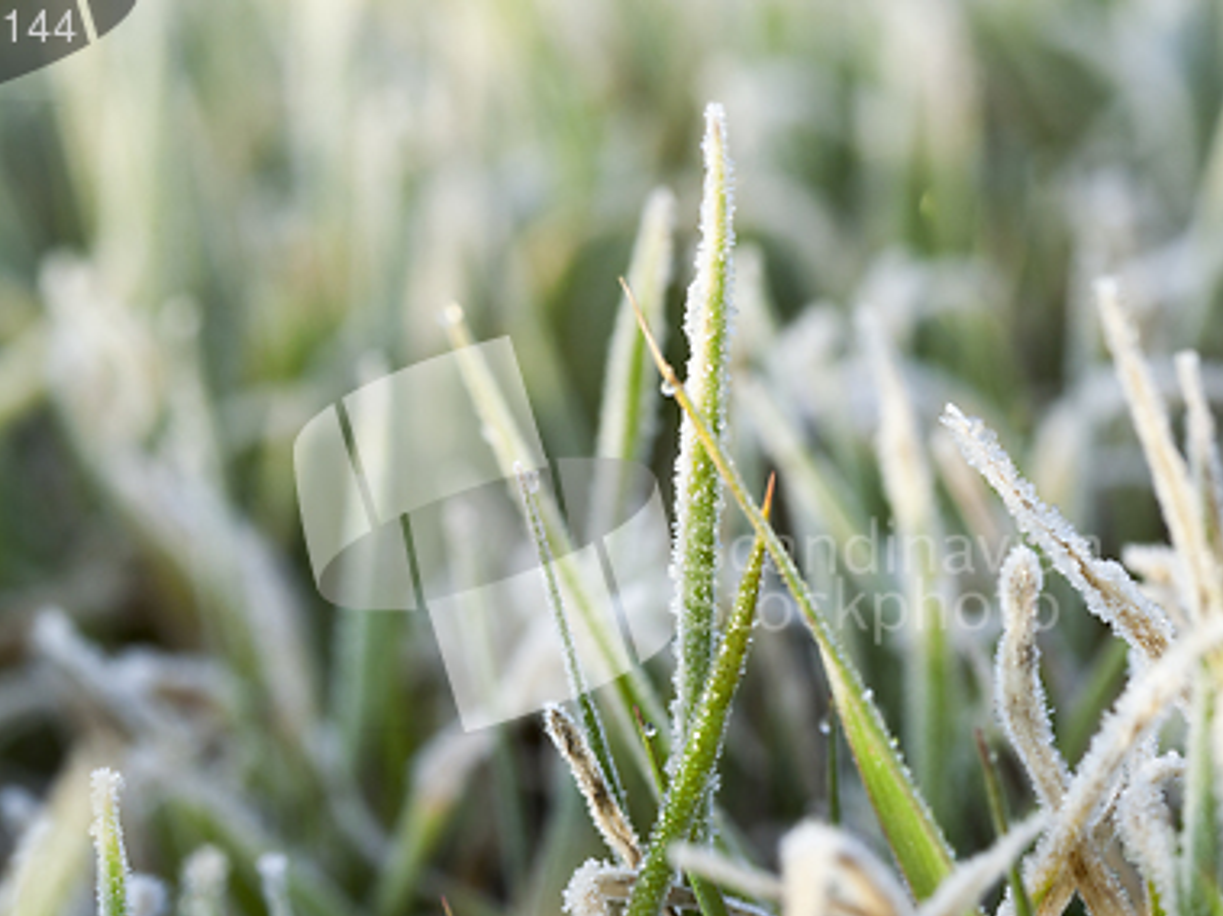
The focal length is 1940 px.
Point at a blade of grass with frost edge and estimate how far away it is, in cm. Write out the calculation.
Location: (711, 408)
Opposite edges: (672, 756), (717, 104)
Span in the image = √((717 - 672)² + (756 - 104)²) = 654 px
Physical span ≈ 6.5 cm
Distance = focal length × physical span / span in the image = 1940 × 6.5 / 654 = 19.3 cm
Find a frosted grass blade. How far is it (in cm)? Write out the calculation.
Location: (847, 688)
Opposite edges: (621, 282), (937, 882)
Span in the image = √((937 - 621)² + (882 - 282)²) = 678 px
Physical span ≈ 6.7 cm
Distance = focal length × physical span / span in the image = 1940 × 6.7 / 678 = 19.2 cm
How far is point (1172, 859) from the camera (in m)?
0.183
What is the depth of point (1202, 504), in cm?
17.0
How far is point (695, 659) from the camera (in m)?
0.197
